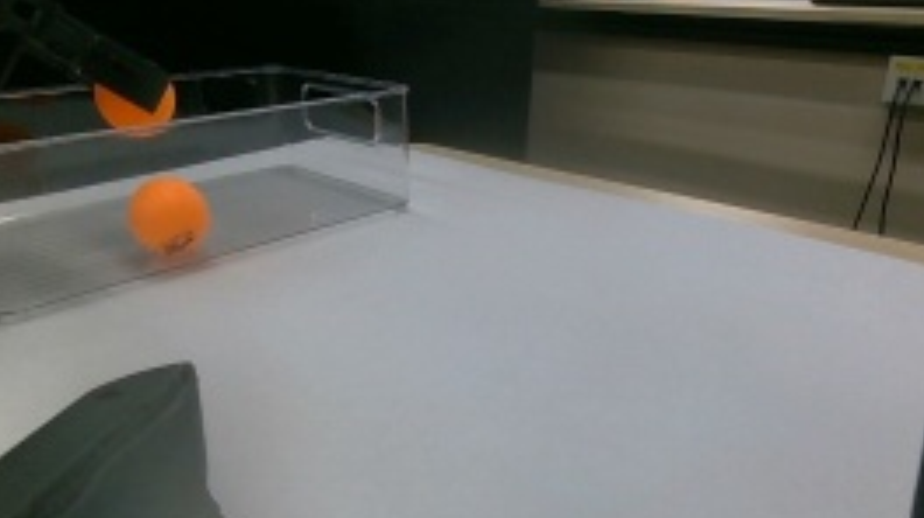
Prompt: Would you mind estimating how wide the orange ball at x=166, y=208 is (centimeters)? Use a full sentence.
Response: The breadth of the orange ball at x=166, y=208 is about 3.7 cm.

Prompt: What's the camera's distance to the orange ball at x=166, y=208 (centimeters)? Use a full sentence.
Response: The picture puts the orange ball at x=166, y=208 at a depth of 37.6 cm.

